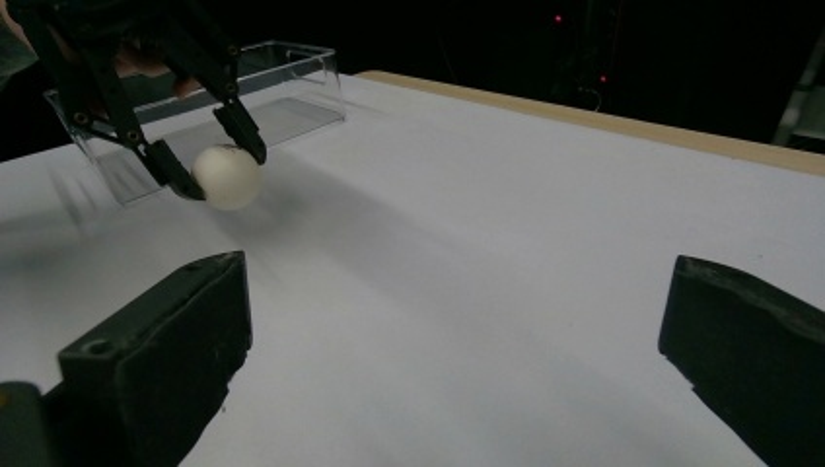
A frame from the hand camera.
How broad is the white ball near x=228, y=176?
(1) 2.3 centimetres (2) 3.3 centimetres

2

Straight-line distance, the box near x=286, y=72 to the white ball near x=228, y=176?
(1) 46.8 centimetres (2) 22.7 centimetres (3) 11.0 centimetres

2

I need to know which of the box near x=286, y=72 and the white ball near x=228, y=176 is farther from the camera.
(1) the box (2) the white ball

1

